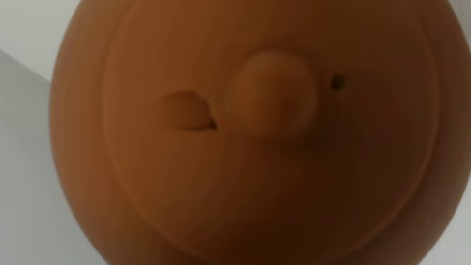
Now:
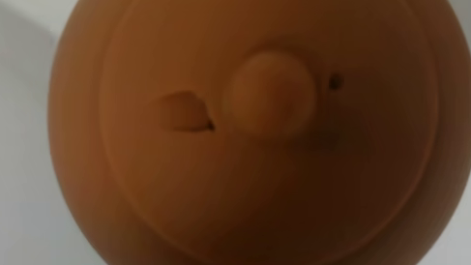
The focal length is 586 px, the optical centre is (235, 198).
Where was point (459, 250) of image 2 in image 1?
out of view
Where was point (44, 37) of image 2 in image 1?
out of view
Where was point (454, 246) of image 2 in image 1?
out of view
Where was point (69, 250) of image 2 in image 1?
out of view
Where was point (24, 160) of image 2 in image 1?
out of view
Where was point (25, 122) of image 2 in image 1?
out of view
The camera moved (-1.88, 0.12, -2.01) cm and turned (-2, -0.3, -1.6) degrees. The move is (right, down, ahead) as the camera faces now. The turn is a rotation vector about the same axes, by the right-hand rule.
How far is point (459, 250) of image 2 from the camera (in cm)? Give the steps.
Match in image 1: out of view, so can't triangulate
Estimated depth ≈ 33.2 cm
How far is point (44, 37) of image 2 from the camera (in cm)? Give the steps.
Match in image 1: out of view, so can't triangulate
Estimated depth ≈ 40.6 cm
